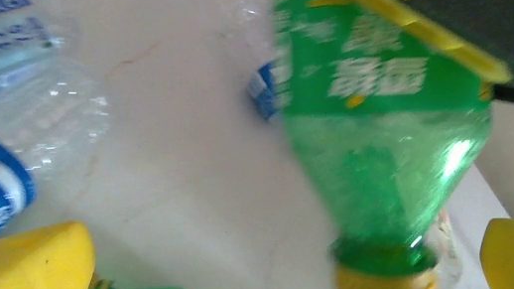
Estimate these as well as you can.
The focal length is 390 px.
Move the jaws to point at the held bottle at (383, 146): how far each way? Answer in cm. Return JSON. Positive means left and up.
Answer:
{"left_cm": -2.4, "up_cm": 1.9}
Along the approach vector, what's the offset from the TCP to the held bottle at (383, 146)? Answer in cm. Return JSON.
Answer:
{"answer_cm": 1.3}
